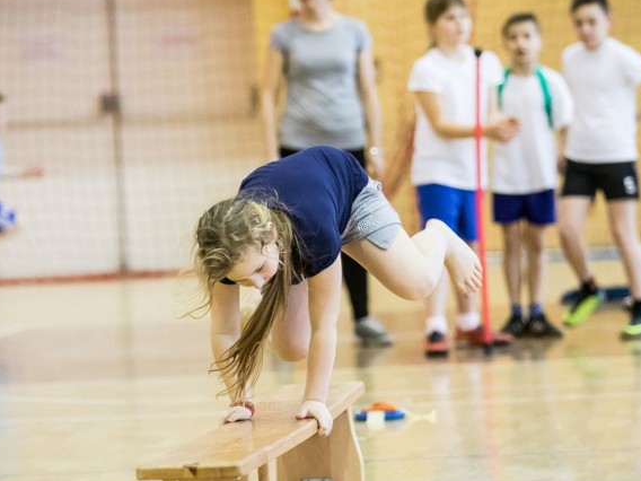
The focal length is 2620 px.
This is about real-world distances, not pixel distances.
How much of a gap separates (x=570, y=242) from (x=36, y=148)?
10.4 m

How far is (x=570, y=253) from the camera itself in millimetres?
13253

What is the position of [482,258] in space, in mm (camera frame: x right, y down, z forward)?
(752, 81, 12170)

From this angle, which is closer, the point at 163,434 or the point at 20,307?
the point at 163,434

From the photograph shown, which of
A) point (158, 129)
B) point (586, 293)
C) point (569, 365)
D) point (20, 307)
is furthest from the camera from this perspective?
point (158, 129)

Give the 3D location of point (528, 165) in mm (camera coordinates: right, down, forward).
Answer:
(1014, -366, 12768)

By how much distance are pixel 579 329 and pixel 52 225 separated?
9.94 metres

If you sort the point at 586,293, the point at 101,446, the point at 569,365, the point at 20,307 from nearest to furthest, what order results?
the point at 101,446
the point at 569,365
the point at 586,293
the point at 20,307

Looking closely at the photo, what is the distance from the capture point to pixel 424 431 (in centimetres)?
905

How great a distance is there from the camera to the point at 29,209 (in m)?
22.9

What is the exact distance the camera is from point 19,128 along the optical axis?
22.7 meters

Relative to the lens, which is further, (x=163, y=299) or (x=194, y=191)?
(x=194, y=191)

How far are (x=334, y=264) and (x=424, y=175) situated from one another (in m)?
5.54

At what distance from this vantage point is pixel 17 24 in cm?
2246

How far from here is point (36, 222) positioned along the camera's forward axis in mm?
22903

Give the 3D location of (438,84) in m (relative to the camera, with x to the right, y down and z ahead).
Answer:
(0.55, -0.73, 12.16)

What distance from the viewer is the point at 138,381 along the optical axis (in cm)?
1196

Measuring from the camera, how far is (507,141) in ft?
38.5

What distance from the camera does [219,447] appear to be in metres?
6.02

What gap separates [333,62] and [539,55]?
8.88m

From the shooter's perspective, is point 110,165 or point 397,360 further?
point 110,165

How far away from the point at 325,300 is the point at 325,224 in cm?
24

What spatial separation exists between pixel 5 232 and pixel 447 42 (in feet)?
27.1
